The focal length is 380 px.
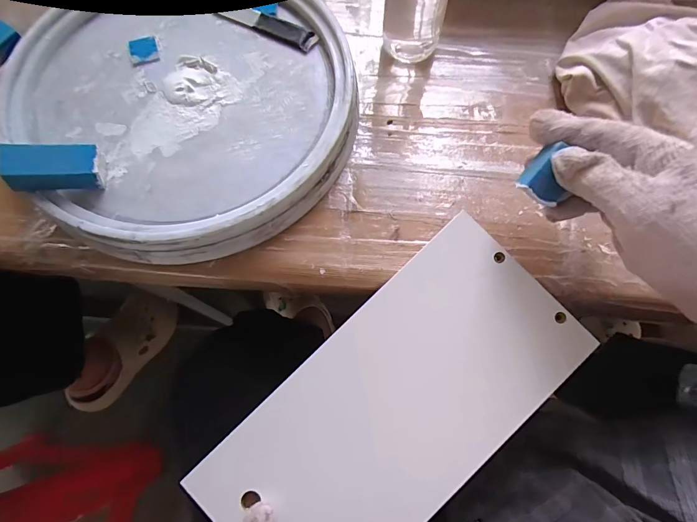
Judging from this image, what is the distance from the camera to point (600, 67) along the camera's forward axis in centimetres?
32.7

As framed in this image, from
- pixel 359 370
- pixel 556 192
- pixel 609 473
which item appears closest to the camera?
pixel 556 192

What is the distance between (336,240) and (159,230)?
134mm

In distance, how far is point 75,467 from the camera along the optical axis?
0.78 meters

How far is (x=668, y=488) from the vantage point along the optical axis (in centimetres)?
36.4

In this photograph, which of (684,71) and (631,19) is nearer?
(684,71)

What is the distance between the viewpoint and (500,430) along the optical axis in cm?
28.0

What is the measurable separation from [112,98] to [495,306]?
14.32 inches

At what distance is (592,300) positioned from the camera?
30.2 cm

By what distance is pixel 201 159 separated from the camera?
1.016ft

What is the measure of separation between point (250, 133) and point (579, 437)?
19.78 inches

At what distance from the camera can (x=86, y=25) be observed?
0.35m

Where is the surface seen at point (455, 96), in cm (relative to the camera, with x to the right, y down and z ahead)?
(10.1, -15.7, 36.0)

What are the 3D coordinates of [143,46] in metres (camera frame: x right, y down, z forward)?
(-0.187, -0.196, 0.346)

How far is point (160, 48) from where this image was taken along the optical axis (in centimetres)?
34.6

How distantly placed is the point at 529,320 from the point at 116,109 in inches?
15.01

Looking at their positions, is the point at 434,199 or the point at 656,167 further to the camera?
the point at 434,199

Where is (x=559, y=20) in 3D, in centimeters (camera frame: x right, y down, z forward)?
(21.2, -24.2, 38.2)

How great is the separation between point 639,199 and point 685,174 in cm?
2.6

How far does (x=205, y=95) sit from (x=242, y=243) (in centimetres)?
14.1

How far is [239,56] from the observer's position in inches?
13.56

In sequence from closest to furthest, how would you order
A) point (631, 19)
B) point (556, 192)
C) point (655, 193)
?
point (655, 193), point (556, 192), point (631, 19)
